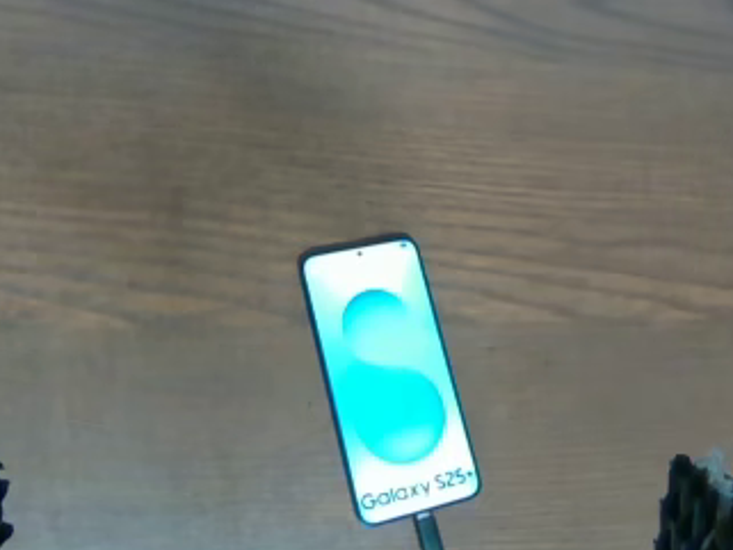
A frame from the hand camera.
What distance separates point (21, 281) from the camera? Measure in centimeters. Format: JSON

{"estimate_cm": 40.1}

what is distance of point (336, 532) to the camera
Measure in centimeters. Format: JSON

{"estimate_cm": 41.3}

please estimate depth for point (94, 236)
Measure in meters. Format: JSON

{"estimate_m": 0.418}

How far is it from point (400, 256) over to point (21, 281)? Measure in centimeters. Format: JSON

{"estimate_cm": 21.7}

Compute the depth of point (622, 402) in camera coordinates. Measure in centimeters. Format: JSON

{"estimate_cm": 47.8}

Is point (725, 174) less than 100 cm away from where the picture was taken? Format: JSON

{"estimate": true}

